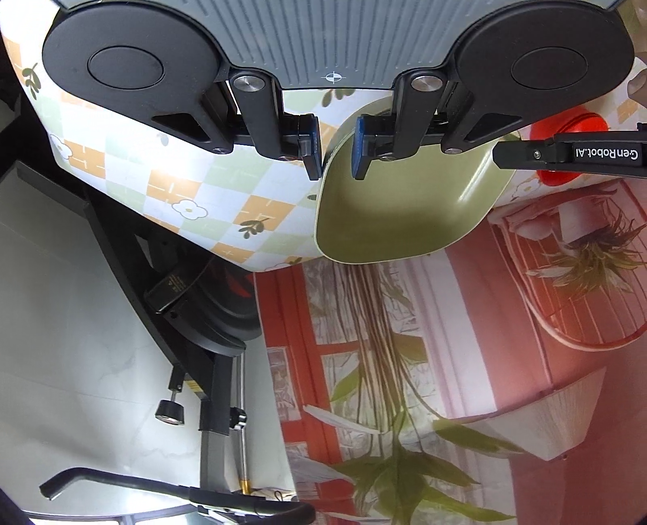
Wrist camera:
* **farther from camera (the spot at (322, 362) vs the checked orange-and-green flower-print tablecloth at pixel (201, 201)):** the spot at (322, 362)
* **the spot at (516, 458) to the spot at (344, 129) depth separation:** 21.9 centimetres
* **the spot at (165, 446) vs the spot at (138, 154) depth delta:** 34.7 centimetres
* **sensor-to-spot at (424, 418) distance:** 45.0 centimetres
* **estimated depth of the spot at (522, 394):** 40.3 centimetres
